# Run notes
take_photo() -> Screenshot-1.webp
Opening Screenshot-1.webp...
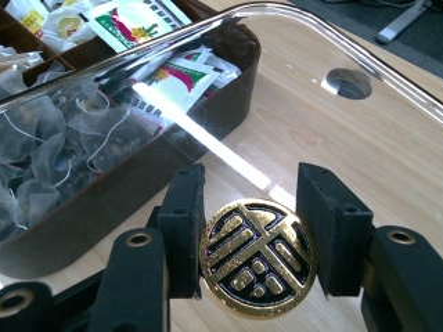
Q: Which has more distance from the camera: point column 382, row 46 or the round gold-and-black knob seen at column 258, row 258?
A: point column 382, row 46
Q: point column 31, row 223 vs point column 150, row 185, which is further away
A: point column 150, row 185
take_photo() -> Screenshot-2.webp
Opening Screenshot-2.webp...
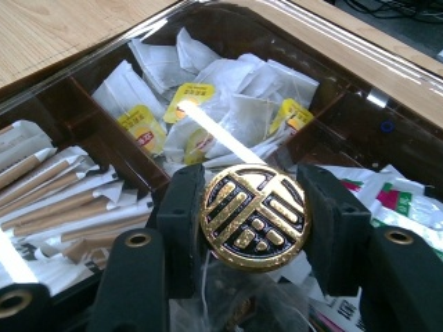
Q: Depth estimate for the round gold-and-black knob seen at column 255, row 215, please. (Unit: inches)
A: about 3 inches
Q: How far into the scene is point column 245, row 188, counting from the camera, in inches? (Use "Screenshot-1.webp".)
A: about 10 inches
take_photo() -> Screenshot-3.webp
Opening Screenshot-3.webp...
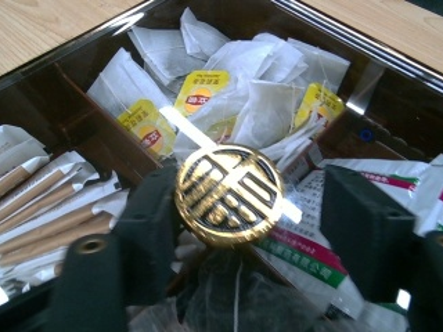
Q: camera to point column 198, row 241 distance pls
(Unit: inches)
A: about 4 inches
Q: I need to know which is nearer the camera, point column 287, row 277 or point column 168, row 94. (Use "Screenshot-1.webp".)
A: point column 287, row 277
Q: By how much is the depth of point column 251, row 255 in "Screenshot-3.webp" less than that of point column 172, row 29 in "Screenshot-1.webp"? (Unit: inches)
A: 6 inches
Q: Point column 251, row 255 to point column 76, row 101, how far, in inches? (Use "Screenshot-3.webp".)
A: about 5 inches
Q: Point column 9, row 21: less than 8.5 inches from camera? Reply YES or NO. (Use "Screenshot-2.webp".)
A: NO
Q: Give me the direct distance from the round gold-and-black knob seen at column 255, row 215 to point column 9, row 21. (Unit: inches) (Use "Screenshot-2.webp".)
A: about 13 inches
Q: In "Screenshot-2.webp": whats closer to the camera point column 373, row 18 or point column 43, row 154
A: point column 43, row 154
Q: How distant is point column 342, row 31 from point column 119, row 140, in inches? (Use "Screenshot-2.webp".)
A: about 11 inches
